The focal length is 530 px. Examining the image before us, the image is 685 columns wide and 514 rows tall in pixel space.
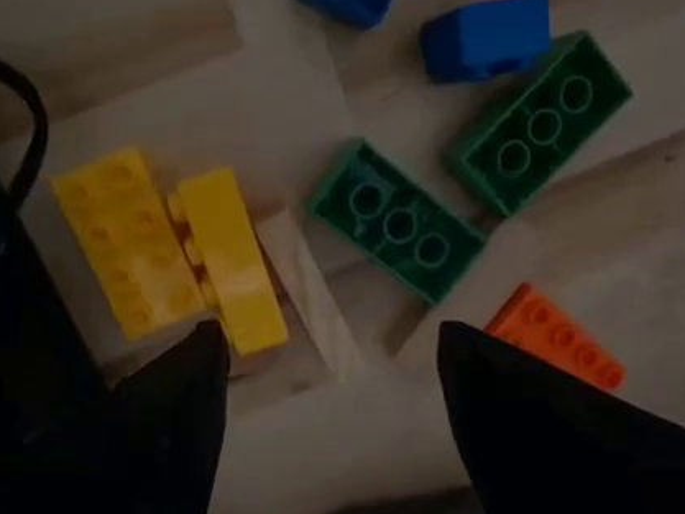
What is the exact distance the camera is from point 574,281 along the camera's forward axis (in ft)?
0.814

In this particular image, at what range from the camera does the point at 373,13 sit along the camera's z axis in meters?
0.178

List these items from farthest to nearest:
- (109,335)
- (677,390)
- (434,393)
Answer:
(677,390) > (434,393) > (109,335)

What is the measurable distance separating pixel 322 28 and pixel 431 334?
5.01 inches

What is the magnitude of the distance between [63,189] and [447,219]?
0.137m

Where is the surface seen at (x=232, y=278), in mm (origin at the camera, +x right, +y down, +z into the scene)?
(-38, 7, 180)

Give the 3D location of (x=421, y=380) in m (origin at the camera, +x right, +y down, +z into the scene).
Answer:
(0.034, 0.055, 0.242)

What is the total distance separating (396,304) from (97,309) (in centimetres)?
12.2

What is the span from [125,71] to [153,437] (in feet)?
0.529

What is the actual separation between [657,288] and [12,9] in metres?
0.290

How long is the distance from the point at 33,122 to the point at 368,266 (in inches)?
5.47

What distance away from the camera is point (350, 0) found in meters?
0.174

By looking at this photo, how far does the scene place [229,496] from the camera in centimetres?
23.7

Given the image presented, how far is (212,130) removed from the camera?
0.196 metres

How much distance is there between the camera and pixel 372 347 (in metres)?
0.231

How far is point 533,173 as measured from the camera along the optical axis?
20.7 cm

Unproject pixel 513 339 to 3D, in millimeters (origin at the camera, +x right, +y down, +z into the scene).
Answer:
(69, 34, 225)

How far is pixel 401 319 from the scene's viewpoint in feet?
0.761

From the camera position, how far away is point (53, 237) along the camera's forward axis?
19.2cm

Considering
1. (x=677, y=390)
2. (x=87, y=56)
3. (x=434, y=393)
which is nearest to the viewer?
(x=87, y=56)

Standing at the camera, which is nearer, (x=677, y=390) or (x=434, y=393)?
(x=434, y=393)

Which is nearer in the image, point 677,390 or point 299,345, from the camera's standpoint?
point 299,345

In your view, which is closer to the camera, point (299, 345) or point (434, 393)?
point (299, 345)
